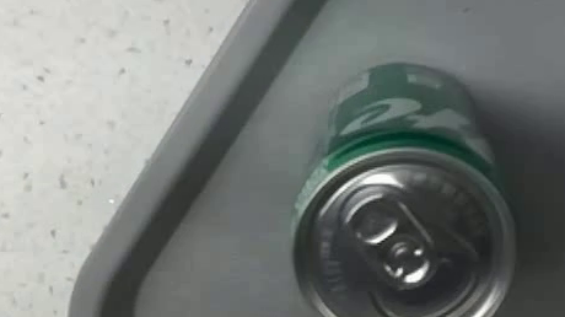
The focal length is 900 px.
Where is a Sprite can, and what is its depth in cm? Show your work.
Pixel: (402, 223)
Opposite edges: (295, 208), (509, 208)
Size in the image = 509 - 295 = 214 px
True size ≈ 4.8 cm
Depth = focal length · true size / size in the image = 900 · 4.8 / 214 = 20.2 cm
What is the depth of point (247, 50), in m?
0.284
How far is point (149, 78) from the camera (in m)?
0.297
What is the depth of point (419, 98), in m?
0.241
